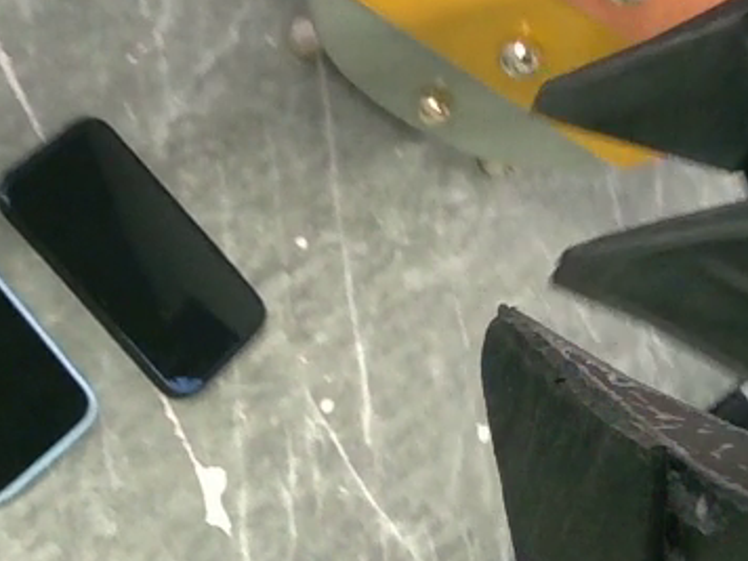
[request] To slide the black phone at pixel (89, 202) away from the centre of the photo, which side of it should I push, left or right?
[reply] right
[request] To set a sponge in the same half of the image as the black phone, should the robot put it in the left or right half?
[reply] left
